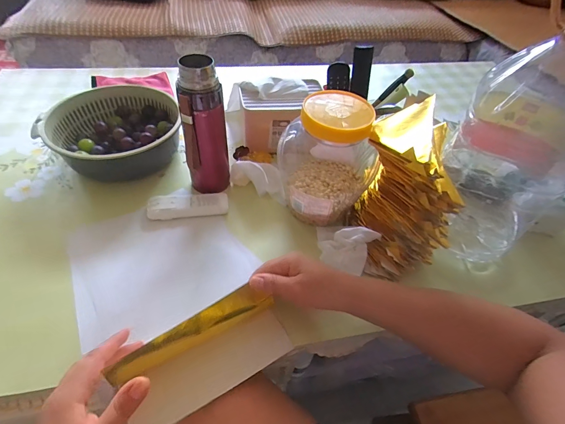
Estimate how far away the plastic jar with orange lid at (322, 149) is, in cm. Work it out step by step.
Endpoints: (328, 89), (328, 225)
Actual size ≈ 20.9 cm
Size in pixels = 225 − 89 = 136 px
Focal length ≈ 320 px
Depth = focal length × actual size / size in pixels = 320 × 20.9 / 136 = 49.2 cm
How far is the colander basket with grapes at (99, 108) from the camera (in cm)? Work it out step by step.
Endpoints: (31, 133), (179, 133)
Actual size ≈ 27.7 cm
Size in pixels = 179 − 31 = 148 px
Depth = focal length × actual size / size in pixels = 320 × 27.7 / 148 = 59.9 cm
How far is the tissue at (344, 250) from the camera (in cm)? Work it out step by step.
Endpoints: (316, 236), (381, 236)
Actual size ≈ 9.6 cm
Size in pixels = 381 − 316 = 65 px
Depth = focal length × actual size / size in pixels = 320 × 9.6 / 65 = 47.3 cm
